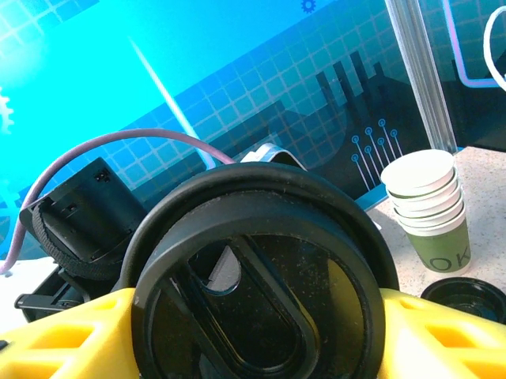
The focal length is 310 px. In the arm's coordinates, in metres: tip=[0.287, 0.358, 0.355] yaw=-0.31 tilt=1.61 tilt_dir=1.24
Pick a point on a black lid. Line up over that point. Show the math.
Black lid: pixel (475, 296)
Going straight down, the gripper lands at: (258, 307)
Gap right in the image ≈ 0.144 m
Gap up in the image ≈ 0.218 m
Image right, in the arm's axes = (cos(yaw), sin(yaw)) = (cos(-0.31), sin(-0.31)) = (0.952, -0.305)
Image up, in the arm's axes = (-sin(yaw), cos(yaw)) = (0.305, 0.952)
Move = gap right · image right + gap up · image up = 0.144 · (0.952, -0.305) + 0.218 · (0.305, 0.952) = (0.204, 0.164) m
New position = tip + move = (0.287, 0.358) + (0.204, 0.164) = (0.491, 0.522) m
Length of the move = √(0.204² + 0.164²) = 0.262 m
Lined up already (within 0.02 m)? 0.262 ≥ 0.02, so no
